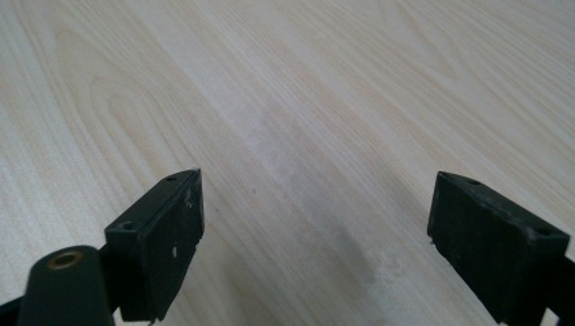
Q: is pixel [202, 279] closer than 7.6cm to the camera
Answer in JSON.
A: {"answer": false}
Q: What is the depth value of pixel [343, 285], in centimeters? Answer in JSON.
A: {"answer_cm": 11.8}
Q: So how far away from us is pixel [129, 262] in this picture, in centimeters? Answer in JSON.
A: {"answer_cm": 6.2}
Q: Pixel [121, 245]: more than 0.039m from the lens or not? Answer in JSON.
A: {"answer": true}
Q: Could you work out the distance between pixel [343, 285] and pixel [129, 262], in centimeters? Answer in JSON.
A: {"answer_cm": 8.4}
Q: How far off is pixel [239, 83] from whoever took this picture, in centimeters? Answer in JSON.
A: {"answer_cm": 15.0}
